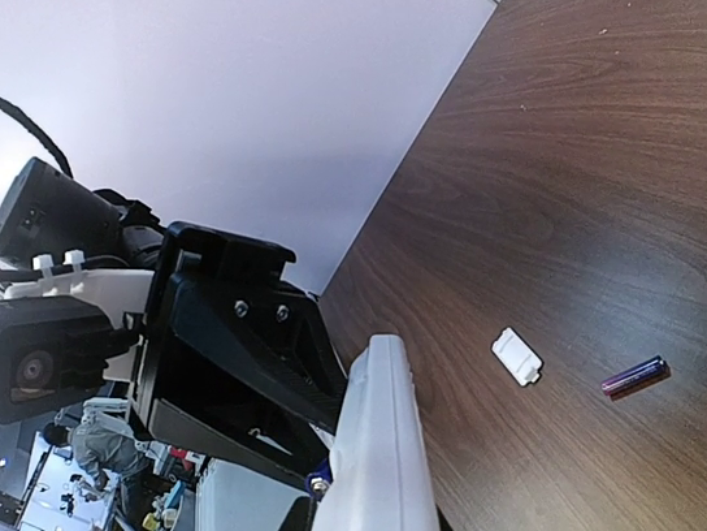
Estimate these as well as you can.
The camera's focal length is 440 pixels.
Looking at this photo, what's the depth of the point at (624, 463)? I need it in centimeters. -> 21.0
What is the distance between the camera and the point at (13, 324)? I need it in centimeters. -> 9.9
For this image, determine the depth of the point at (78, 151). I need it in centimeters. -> 66.8
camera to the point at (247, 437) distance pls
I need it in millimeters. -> 149
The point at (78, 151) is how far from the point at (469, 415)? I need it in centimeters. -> 74.9
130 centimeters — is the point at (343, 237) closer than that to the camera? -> Yes
